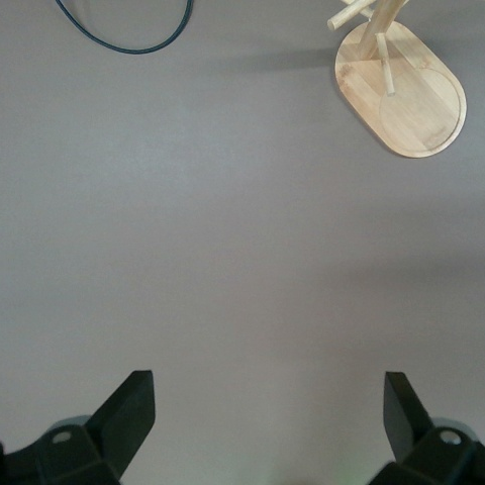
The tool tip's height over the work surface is 18.3 inches.
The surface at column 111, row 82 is 0.0 inches above the work surface.
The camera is 24.3 inches above the work surface.
